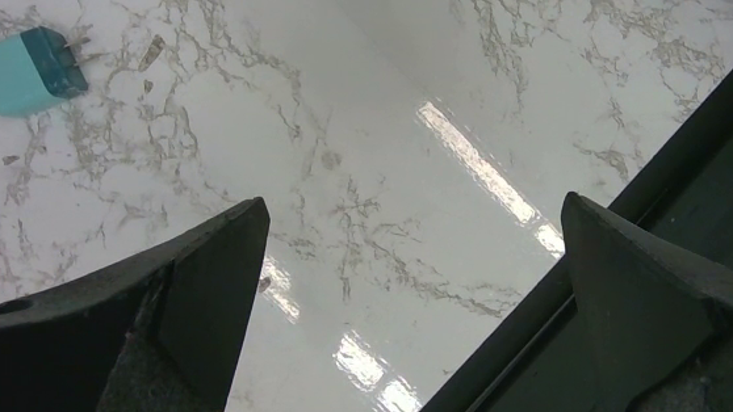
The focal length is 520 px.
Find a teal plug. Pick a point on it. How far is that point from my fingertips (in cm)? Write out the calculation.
Where the fingertips would meet: at (413, 210), depth: about 14.9 cm
Teal plug: at (32, 72), depth: about 29.5 cm
Forward = object depth - fingertip depth = 29.5 - 14.9 = 14.6 cm
Right of the fingertips: about -22.2 cm
Down from the fingertips: about -6.1 cm
Total distance = sqrt(forward^2 + right^2 + down^2) = sqrt(14.6^2 + (-22.2)^2 + (-6.1)^2) = 27.3 cm
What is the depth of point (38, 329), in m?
0.062
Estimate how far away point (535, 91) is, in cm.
37.9
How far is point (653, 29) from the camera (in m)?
0.398
